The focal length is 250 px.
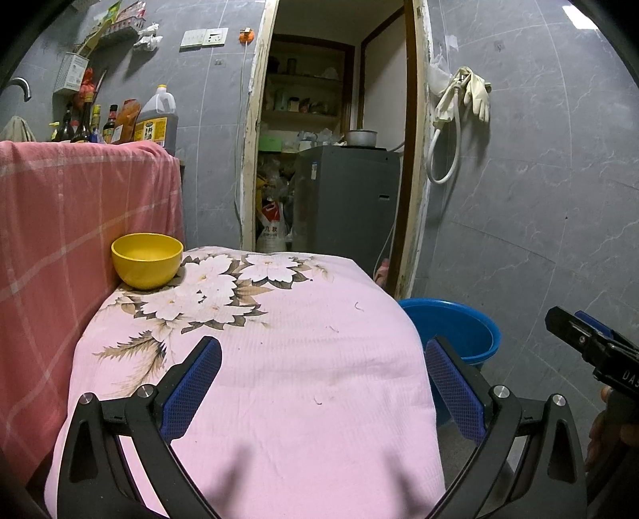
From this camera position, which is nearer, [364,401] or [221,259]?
[364,401]

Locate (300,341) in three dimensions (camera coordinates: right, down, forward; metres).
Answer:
(-0.022, 0.081, 0.267)

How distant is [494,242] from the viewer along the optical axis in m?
0.739

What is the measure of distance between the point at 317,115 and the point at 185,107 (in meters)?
1.543

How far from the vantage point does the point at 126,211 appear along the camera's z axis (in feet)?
1.121

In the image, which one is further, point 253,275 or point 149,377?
point 253,275

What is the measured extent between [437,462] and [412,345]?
150 mm

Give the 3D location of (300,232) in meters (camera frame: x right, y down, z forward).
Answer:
(-0.131, -0.234, 1.565)

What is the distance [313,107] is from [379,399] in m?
2.256

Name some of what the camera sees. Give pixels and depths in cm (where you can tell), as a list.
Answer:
- blue bucket (459,331): 53.7 cm
- open doorway (331,159): 117.2 cm
- yellow bowl (147,260)
- grey appliance (347,199): 128.1 cm
- grey tiled wall (538,199)
- pink checked cloth (60,239)

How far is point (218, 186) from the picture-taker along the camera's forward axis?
2.477 feet

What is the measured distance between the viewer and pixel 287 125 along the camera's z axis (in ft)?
6.232

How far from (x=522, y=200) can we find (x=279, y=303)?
2.721 ft

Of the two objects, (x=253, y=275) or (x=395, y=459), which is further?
(x=253, y=275)

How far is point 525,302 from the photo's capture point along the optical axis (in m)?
0.605

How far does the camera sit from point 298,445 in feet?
0.516

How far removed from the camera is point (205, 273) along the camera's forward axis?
0.406 m

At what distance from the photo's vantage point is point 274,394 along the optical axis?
0.201 m
